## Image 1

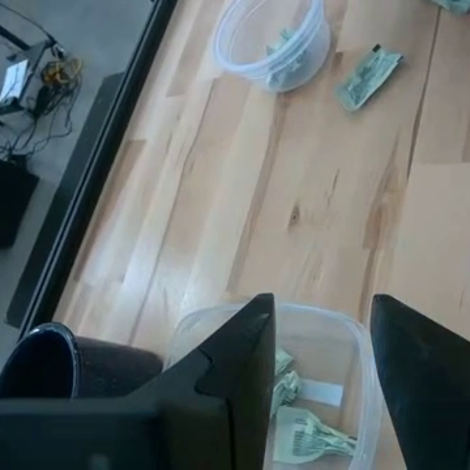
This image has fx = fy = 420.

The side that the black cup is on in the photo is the left.
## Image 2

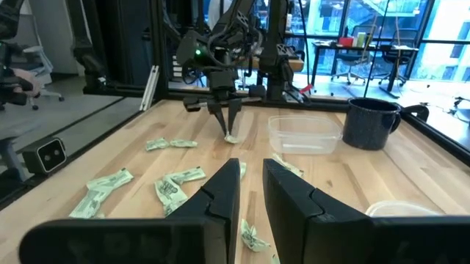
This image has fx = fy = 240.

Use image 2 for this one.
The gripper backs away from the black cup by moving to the left.
